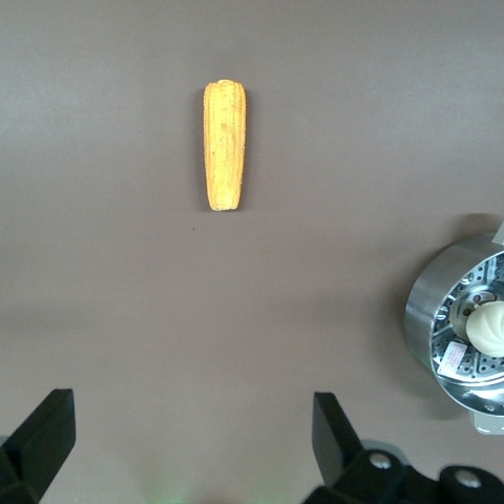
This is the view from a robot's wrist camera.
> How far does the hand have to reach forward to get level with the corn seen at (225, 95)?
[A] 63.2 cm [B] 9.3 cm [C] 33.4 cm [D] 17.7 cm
[C]
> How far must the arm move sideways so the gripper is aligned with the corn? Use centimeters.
Right 1.5 cm
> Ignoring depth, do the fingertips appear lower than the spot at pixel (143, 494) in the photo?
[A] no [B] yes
[A]
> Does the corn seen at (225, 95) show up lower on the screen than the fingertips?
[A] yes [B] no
[B]
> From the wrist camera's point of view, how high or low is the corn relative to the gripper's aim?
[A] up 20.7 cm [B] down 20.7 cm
[A]
